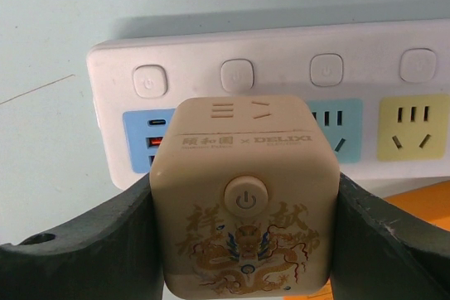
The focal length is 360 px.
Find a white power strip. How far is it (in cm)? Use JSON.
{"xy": [411, 68], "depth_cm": 16.4}
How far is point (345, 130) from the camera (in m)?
0.18
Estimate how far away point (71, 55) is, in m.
0.20
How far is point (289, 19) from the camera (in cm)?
18.8
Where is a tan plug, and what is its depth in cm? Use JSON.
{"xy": [245, 174], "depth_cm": 10.2}
